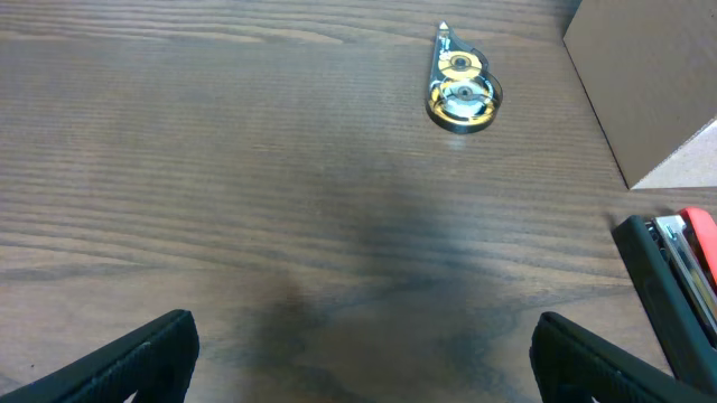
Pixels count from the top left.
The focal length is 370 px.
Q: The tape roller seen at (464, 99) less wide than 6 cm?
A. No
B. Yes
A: B. Yes
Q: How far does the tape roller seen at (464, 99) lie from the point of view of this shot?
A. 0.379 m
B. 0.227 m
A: B. 0.227 m
